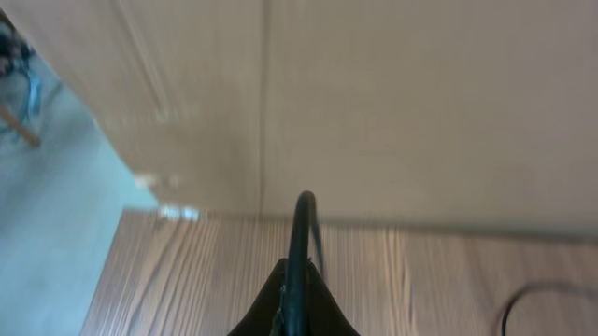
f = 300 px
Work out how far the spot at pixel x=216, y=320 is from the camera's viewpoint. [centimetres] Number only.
39.3
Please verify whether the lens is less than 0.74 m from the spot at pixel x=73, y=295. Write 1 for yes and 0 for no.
0
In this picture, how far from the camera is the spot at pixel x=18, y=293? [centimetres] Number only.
117.9
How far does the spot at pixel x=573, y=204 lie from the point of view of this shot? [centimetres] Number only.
39.3
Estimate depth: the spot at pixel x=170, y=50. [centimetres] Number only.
20.7
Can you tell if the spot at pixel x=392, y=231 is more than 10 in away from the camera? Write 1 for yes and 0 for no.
1
